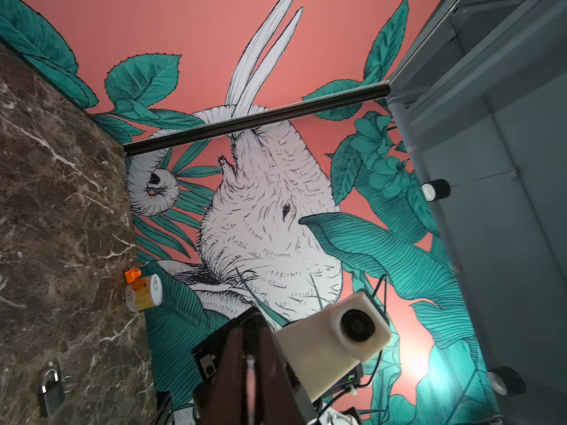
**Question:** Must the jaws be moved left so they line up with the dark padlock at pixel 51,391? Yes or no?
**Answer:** yes

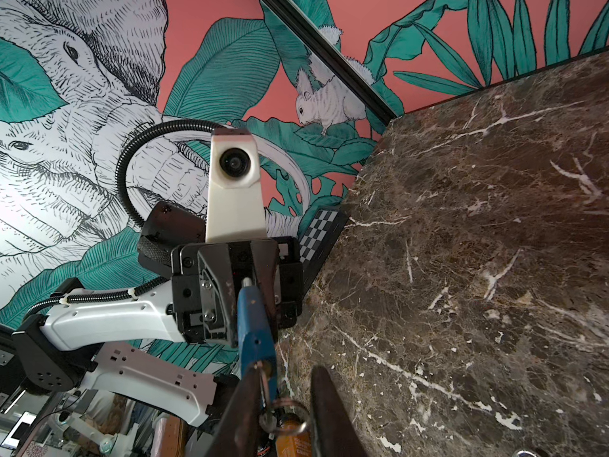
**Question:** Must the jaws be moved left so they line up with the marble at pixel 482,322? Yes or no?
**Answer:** no

